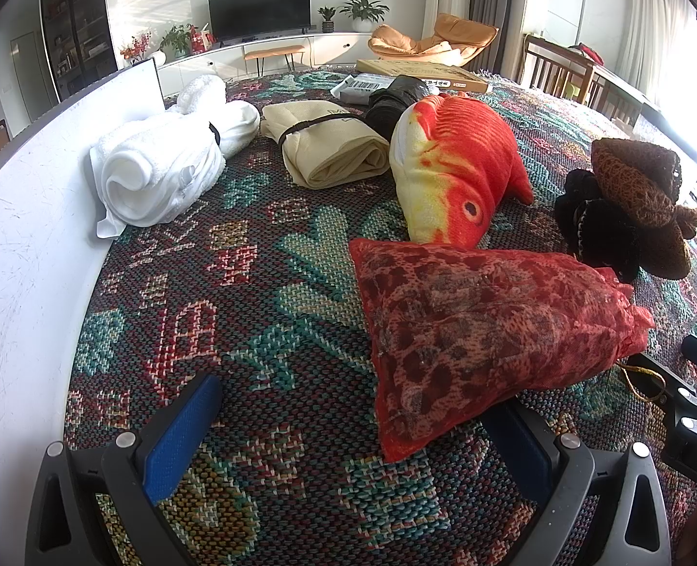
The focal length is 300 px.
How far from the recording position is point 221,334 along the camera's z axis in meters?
0.12

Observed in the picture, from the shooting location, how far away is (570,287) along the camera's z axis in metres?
0.08

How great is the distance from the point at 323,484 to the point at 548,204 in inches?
9.42

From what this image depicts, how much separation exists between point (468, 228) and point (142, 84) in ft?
0.96

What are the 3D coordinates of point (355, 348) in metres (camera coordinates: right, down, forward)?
(0.003, 0.027, 0.122)

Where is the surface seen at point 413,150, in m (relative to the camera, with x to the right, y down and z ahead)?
(0.035, -0.071, 0.146)

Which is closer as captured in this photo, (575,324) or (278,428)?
(575,324)

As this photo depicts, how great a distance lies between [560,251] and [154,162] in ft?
0.83

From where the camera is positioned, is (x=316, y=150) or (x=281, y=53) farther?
(x=281, y=53)

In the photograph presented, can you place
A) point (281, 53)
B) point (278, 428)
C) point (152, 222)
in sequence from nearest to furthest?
point (278, 428), point (152, 222), point (281, 53)

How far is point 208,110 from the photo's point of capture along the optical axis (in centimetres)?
17.8

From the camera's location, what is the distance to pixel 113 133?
126 mm

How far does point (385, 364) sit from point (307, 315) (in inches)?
2.23

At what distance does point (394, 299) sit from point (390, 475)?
63 millimetres

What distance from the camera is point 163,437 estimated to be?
6.4 centimetres

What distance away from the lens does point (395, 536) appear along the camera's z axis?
0.07m

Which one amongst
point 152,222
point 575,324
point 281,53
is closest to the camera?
point 575,324

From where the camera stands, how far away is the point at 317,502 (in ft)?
0.27

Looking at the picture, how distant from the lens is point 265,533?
0.07 metres

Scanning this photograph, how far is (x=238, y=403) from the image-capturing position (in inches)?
4.17

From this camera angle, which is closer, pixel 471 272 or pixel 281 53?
pixel 471 272

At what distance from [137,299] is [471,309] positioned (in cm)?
15.9

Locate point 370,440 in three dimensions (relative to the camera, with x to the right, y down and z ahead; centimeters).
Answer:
(0.8, 5.7, 9.8)
